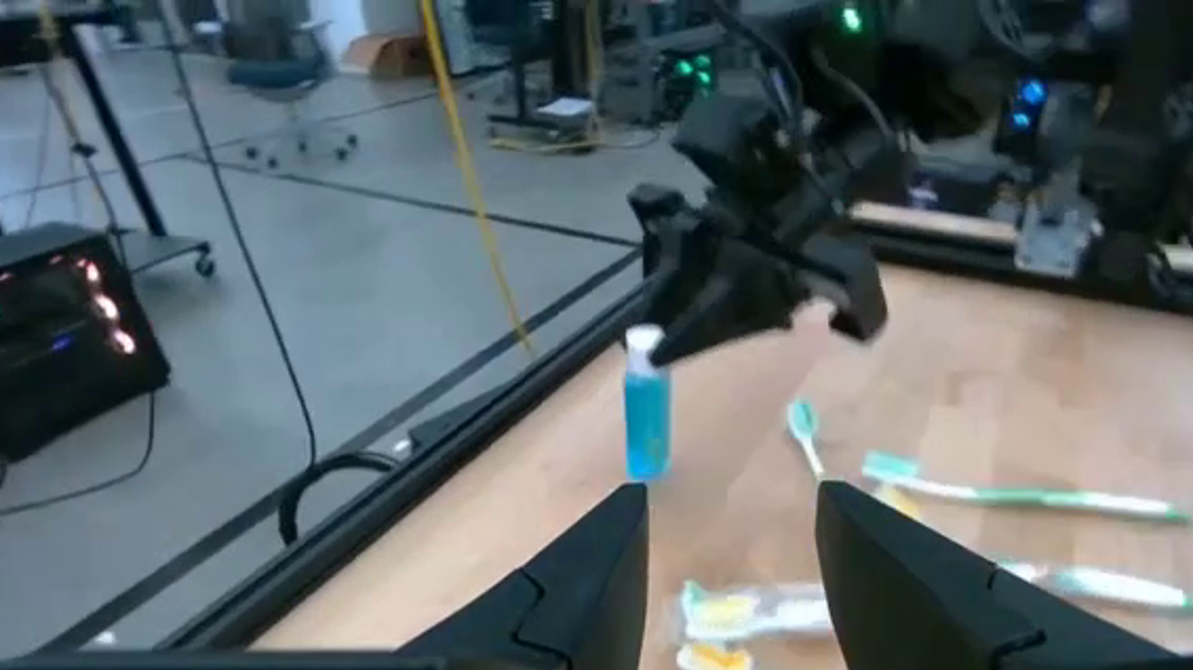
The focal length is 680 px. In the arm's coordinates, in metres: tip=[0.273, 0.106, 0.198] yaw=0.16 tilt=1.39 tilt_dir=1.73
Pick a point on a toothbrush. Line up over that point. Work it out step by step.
Toothbrush: pixel (724, 666)
Where the gripper would land: below the image
Gap right in the image ≈ 0.012 m
Gap up in the image ≈ 0.113 m
Image right, in the arm's axes = (cos(yaw), sin(yaw)) = (cos(0.16), sin(0.16)) = (0.987, 0.159)
Image up, in the arm's axes = (-sin(yaw), cos(yaw)) = (-0.159, 0.987)
Move = gap right × image right + gap up × image up = 0.012 × (0.987, 0.159) + 0.113 × (-0.159, 0.987) = (-0.006, 0.113) m
New position = tip + move = (0.273, 0.106) + (-0.006, 0.113) = (0.267, 0.219) m
Length of the move = √((-0.006)² + 0.113²) = 0.113 m
Lined up to begin with (within 0.02 m)? 0.113 ≥ 0.02, so no
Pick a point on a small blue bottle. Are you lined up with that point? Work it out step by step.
Small blue bottle: pixel (648, 380)
Where the gripper would land: below the image
Gap right in the image ≈ -0.022 m
Gap up in the image ≈ 0.247 m
Image right, in the arm's axes = (cos(yaw), sin(yaw)) = (cos(0.16), sin(0.16)) = (0.987, 0.159)
Image up, in the arm's axes = (-sin(yaw), cos(yaw)) = (-0.159, 0.987)
Move = gap right × image right + gap up × image up = -0.022 × (0.987, 0.159) + 0.247 × (-0.159, 0.987) = (-0.061, 0.240) m
New position = tip + move = (0.273, 0.106) + (-0.061, 0.240) = (0.212, 0.346) m
Length of the move = √((-0.061)² + 0.240²) = 0.248 m
Lined up (within 0.02 m)? 0.248 ≥ 0.02, so no
